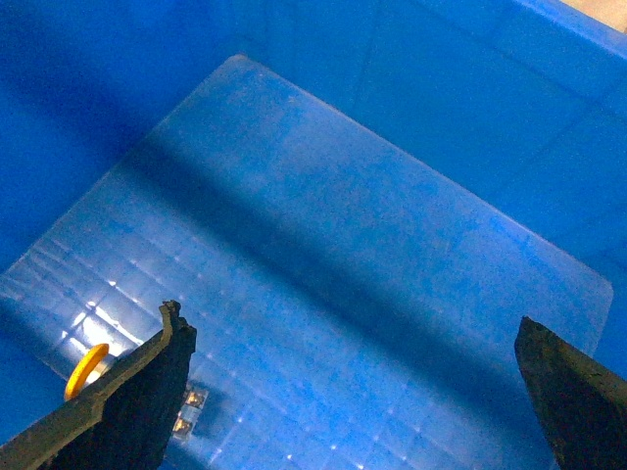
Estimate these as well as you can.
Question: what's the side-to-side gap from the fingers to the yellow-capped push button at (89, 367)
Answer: 14.4 centimeters left.

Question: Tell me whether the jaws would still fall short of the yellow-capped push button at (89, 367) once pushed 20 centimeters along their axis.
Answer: No

